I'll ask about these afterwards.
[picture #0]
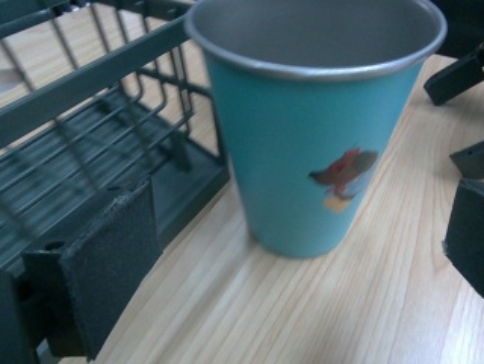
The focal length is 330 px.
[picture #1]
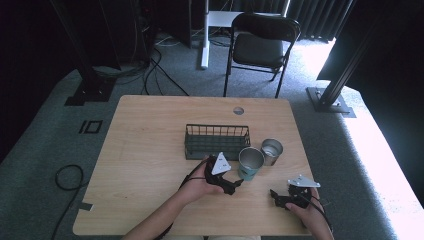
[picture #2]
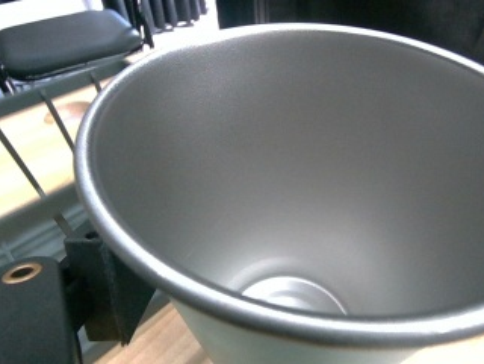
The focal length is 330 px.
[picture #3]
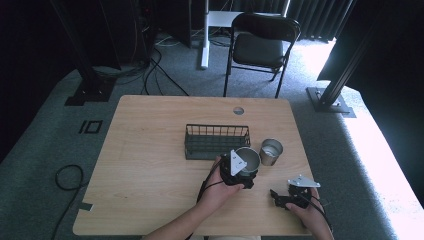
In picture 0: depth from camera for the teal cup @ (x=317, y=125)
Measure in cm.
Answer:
9.6 cm
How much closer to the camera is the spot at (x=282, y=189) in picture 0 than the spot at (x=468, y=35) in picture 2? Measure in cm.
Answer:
86.2 cm
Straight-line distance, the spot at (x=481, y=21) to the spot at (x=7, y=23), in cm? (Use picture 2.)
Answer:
175.6 cm
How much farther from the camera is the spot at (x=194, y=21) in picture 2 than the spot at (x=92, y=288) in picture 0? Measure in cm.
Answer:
224.4 cm
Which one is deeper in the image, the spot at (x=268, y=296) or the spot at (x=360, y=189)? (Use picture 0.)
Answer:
The spot at (x=268, y=296)
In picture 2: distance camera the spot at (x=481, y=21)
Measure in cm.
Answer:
94.4 cm
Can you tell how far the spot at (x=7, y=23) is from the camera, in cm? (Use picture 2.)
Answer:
141.2 cm
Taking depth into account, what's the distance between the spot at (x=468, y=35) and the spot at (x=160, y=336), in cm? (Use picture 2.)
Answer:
124.2 cm
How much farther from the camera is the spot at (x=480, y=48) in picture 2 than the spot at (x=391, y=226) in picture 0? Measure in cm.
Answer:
80.1 cm
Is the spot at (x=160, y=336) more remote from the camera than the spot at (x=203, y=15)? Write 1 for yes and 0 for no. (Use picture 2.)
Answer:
0
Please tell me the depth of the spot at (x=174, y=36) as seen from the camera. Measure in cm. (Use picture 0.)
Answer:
13.2 cm
